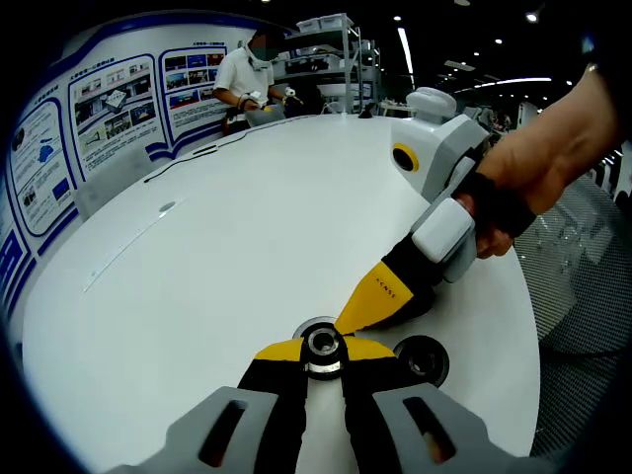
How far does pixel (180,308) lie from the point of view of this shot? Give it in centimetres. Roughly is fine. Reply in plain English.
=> Looking through the camera, pixel (180,308) is about 17 centimetres away.
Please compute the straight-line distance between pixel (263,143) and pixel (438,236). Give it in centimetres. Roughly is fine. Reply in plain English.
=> Between pixel (263,143) and pixel (438,236), the distance is 73 centimetres.
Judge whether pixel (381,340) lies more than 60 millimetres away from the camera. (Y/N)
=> Y
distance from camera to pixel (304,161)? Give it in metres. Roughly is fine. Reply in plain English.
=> From the viewpoint of this photo, pixel (304,161) is 0.46 metres away.
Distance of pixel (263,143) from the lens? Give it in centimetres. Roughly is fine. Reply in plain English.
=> From the viewpoint of this photo, pixel (263,143) is 68 centimetres away.
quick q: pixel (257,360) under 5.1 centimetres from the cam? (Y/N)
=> N
